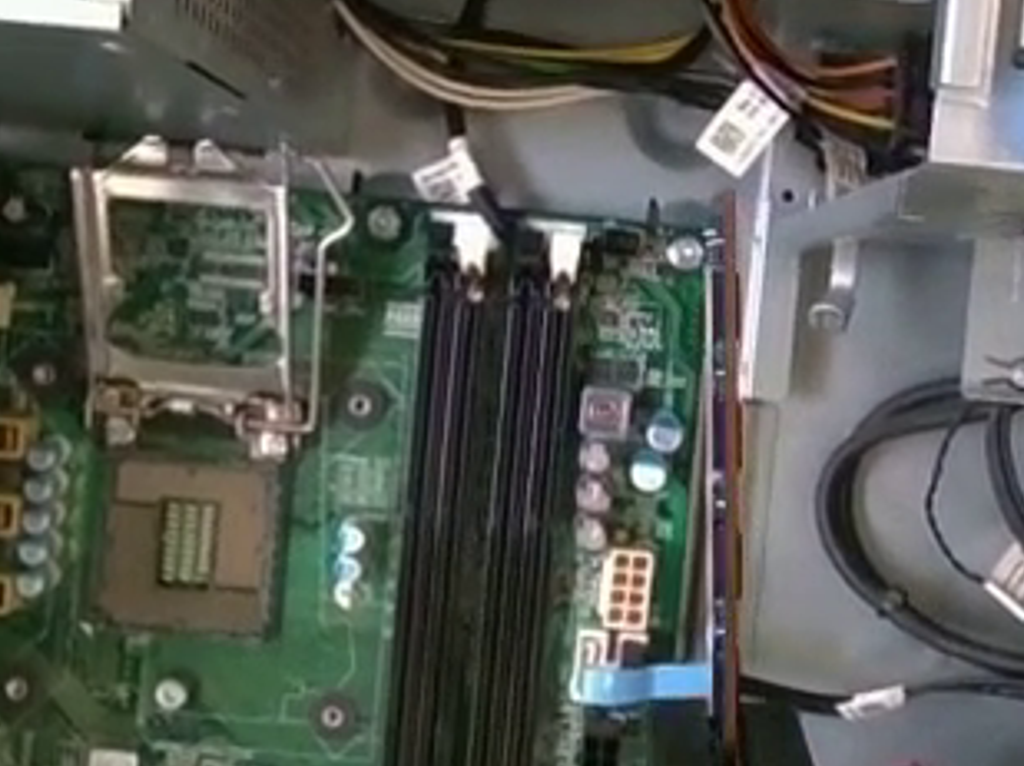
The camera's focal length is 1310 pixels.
From this photo, how wide is the bare processor socket? Tell me briefly. Not visible? Then just say skip.
Answer:
Around 4cm, I'd say.
